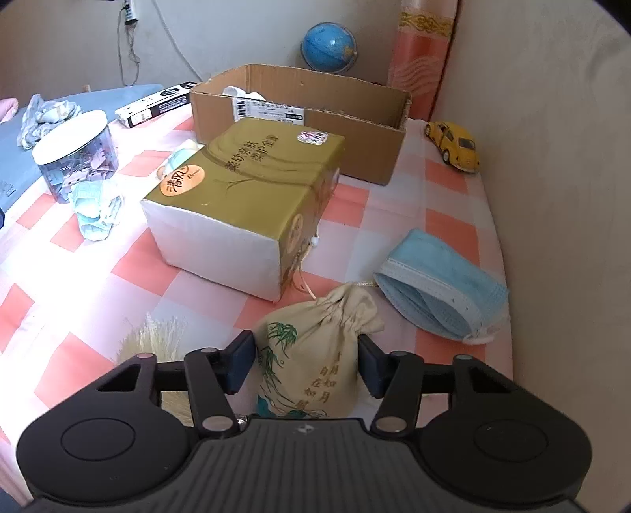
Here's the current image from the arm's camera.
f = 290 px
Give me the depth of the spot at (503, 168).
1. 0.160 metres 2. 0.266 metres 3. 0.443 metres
2
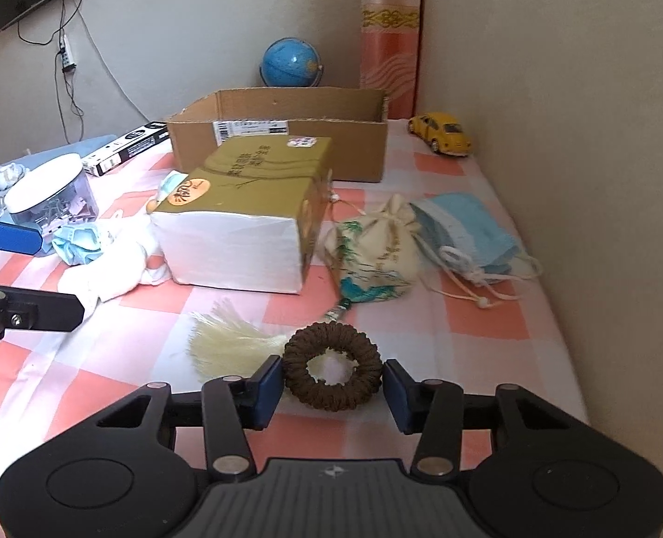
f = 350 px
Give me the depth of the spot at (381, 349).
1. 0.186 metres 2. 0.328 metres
1
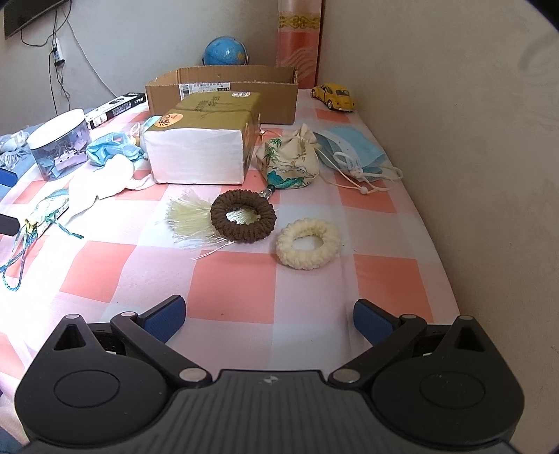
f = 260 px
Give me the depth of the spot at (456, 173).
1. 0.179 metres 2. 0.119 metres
1
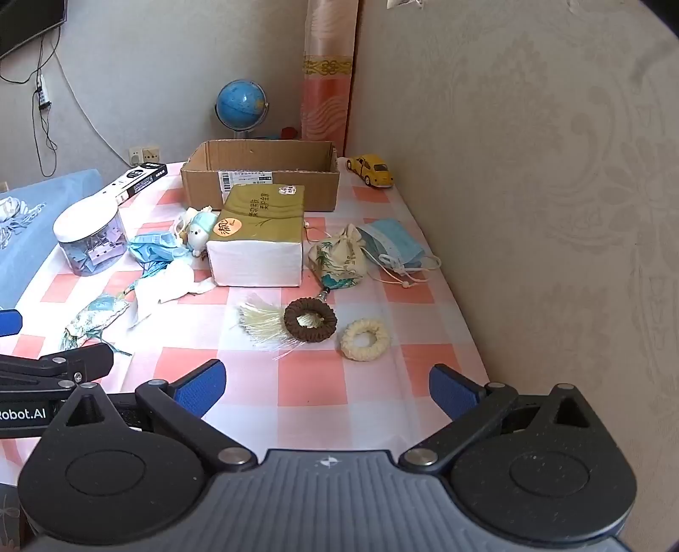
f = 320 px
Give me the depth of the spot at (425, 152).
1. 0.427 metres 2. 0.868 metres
1
